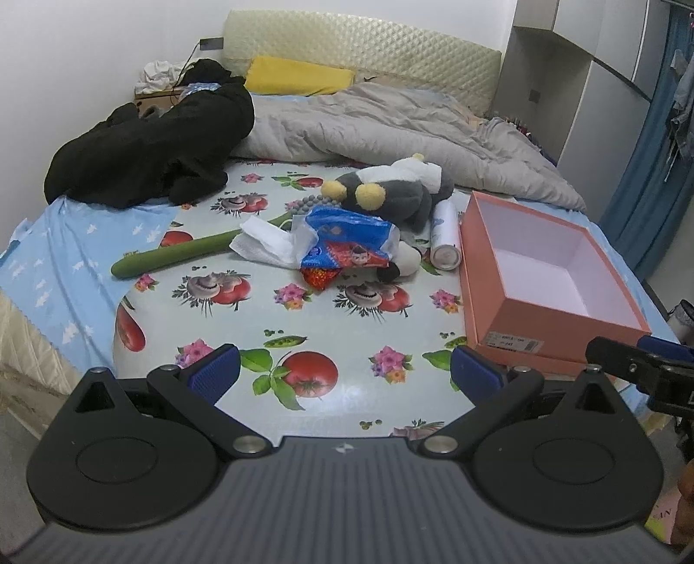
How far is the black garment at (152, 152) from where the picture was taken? Approximately 58.3 centimeters
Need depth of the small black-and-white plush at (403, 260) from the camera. Approximately 53.7 centimeters
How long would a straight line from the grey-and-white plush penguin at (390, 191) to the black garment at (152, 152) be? Approximately 51.7 centimeters
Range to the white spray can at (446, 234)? Approximately 59.3 centimeters
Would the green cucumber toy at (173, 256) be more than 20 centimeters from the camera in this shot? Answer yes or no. Yes
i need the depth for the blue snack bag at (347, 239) Approximately 50.5 centimeters
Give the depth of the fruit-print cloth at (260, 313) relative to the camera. Approximately 44.9 centimeters
